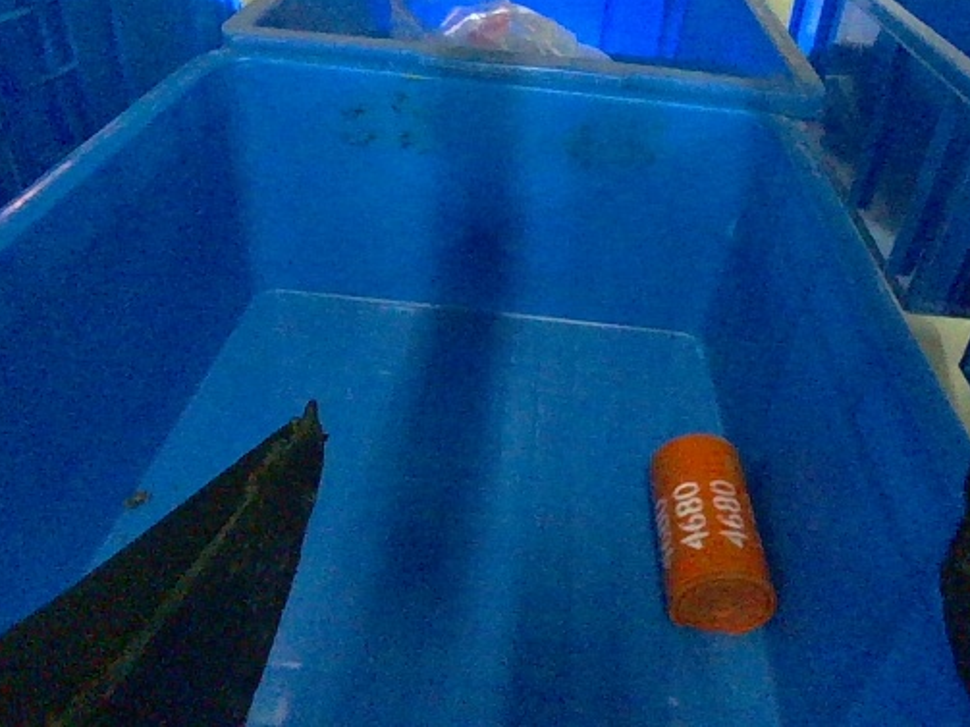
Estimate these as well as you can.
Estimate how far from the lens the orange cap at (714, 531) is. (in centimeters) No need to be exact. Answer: 33 cm
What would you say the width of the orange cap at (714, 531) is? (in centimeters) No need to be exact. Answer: 4 cm
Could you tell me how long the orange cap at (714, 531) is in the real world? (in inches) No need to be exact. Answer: 3 in
